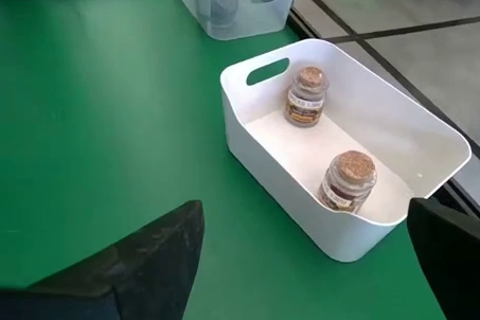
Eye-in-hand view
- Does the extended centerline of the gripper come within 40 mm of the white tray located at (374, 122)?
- no
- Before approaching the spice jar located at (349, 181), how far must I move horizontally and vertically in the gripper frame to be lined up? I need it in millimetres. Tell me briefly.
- Move 53 mm right and 55 mm down.
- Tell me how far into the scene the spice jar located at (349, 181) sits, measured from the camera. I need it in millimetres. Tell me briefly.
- About 276 mm.
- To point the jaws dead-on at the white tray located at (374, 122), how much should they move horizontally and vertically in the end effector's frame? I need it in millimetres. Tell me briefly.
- You'd move 96 mm right and 28 mm down.
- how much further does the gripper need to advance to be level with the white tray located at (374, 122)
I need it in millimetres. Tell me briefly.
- 248 mm in the pointing direction.
